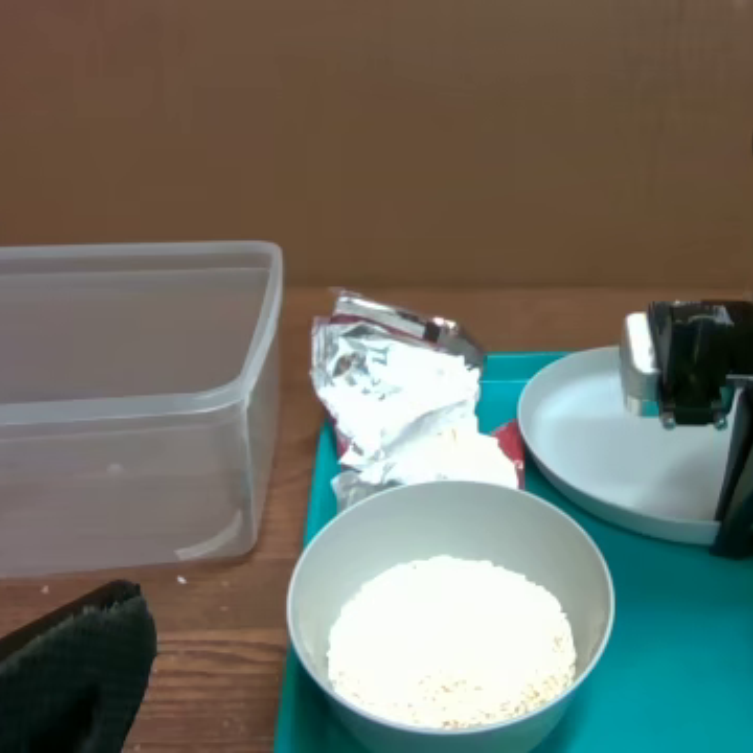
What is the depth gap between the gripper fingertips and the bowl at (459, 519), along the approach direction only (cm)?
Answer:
roughly 17.4 centimeters
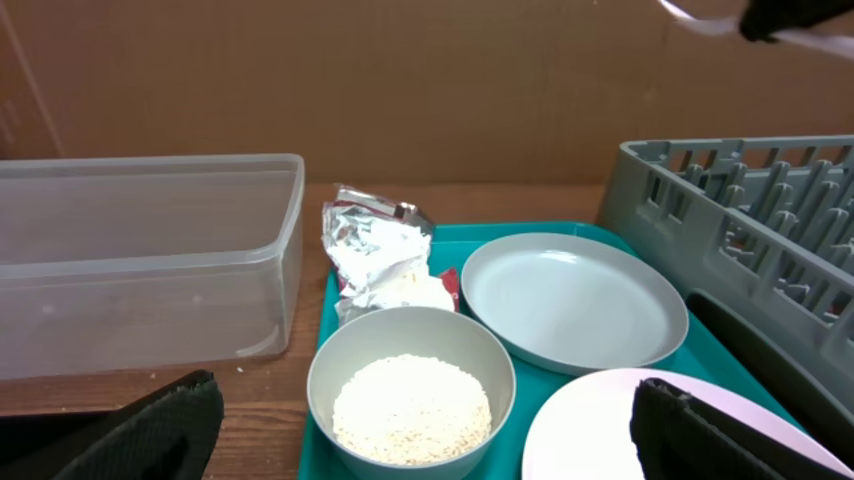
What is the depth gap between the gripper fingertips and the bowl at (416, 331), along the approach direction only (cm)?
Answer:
roughly 17.4 centimeters
